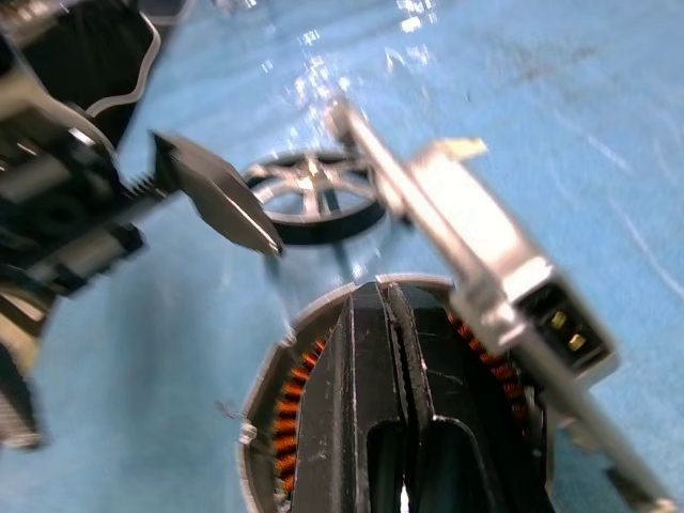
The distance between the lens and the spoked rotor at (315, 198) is 226 millimeters.
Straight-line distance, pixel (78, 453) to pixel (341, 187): 181 millimeters.
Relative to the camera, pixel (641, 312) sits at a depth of 151 millimeters.
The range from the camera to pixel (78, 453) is 187 millimeters.
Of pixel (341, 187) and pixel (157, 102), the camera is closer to pixel (341, 187).
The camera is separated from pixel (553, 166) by 215 millimeters.
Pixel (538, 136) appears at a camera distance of 236 millimeters.
